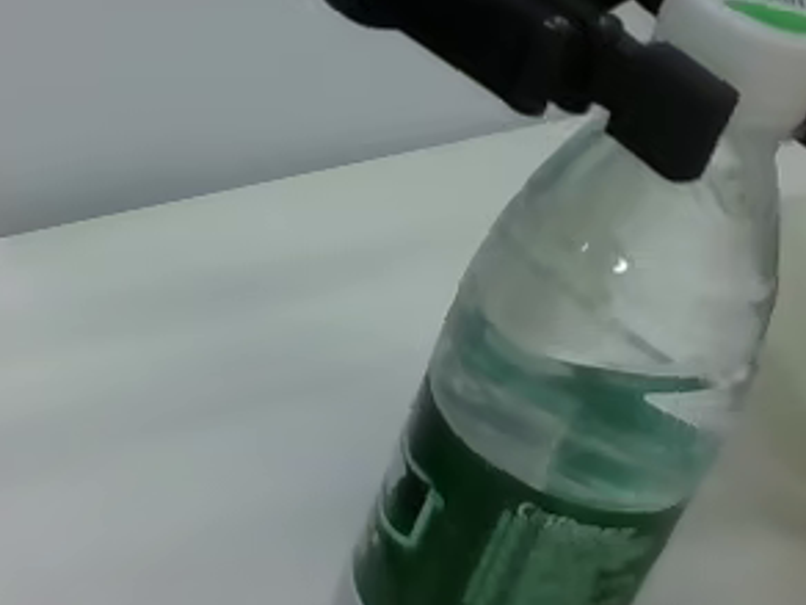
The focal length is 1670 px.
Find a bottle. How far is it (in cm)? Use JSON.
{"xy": [600, 343], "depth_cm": 31.1}
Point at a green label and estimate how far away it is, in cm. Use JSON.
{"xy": [500, 584], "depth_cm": 33.3}
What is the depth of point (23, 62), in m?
0.847
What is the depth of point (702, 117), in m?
0.286
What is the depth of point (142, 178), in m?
0.882
